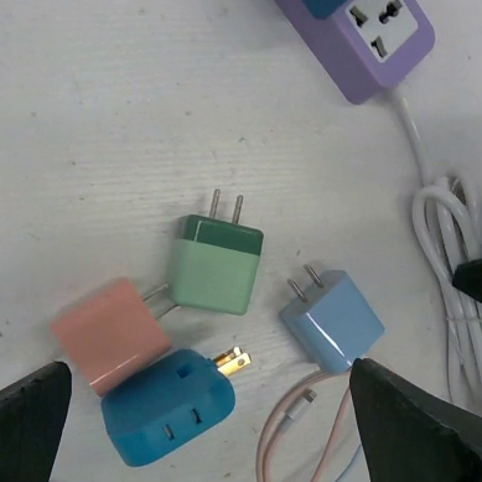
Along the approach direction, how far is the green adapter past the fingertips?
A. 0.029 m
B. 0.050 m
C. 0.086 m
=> C
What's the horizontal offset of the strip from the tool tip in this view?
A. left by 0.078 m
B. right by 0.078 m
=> B
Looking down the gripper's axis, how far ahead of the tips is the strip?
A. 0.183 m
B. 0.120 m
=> A
